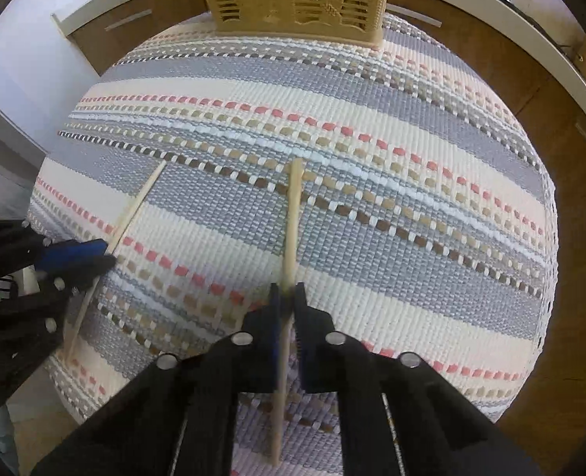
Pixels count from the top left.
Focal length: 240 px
So how far away from us is the point at (403, 79) in this picture?
[A] 8.0 centimeters
[B] 16.1 centimeters
[C] 3.9 centimeters
[D] 32.6 centimeters
[B] 16.1 centimeters
Depth estimate for the point at (374, 351), please.
[A] 4.2 centimeters
[B] 6.0 centimeters
[C] 8.4 centimeters
[D] 11.7 centimeters
[D] 11.7 centimeters
Find the distance between the point at (459, 267) and the camera.
[A] 8.3 centimeters
[B] 3.7 centimeters
[C] 12.5 centimeters
[D] 5.5 centimeters
[C] 12.5 centimeters
Which of the point at (271, 165) or the point at (280, 48) is the shorter distance from the camera?
[A] the point at (271, 165)
[B] the point at (280, 48)
[A] the point at (271, 165)
Can you tell how far the point at (281, 192) is from the camera?
[A] 14.1 centimeters
[B] 2.3 centimeters
[C] 4.2 centimeters
[D] 7.7 centimeters
[A] 14.1 centimeters
